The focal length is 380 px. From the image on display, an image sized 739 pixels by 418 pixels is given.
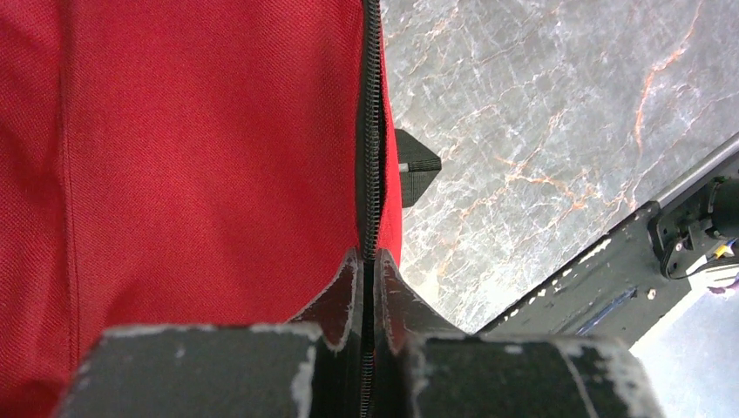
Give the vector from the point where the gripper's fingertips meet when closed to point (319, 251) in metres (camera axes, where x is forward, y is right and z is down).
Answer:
(0.056, -0.029, 0.004)

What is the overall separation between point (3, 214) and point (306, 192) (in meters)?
0.136

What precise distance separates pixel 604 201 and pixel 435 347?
0.382 meters

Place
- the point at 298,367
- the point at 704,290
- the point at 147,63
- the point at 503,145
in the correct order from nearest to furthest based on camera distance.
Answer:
the point at 298,367, the point at 147,63, the point at 503,145, the point at 704,290

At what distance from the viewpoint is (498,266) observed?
0.308m

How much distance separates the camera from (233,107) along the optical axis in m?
0.194

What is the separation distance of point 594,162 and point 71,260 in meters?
0.392

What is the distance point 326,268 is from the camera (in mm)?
206

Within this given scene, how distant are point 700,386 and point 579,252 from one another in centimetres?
25.0

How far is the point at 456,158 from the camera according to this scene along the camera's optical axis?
0.288m

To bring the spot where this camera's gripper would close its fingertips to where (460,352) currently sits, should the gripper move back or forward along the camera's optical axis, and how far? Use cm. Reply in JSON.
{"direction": "back", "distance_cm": 11.7}

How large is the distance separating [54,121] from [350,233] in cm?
15.2

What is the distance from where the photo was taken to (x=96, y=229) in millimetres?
186

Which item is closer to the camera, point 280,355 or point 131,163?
point 280,355

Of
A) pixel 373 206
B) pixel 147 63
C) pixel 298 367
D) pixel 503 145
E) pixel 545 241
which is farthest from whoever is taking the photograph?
pixel 545 241

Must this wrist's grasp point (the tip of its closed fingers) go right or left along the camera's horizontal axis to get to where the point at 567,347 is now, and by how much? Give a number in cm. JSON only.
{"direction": "right", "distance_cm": 1.9}

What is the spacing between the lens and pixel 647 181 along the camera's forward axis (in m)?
0.373

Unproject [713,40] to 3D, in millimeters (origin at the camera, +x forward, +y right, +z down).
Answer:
(402, 363, -182)

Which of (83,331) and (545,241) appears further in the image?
(545,241)

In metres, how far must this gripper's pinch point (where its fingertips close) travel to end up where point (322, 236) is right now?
0.061

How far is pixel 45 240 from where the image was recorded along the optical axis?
0.180 metres

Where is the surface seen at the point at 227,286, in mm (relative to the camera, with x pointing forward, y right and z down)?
(205, -81, 42)

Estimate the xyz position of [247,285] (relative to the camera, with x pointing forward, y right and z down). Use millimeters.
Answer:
(207, -70, 41)

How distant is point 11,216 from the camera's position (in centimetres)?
17.1

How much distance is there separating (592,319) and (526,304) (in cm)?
8.1

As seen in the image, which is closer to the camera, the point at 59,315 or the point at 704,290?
the point at 59,315

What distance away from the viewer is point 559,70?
0.323 metres
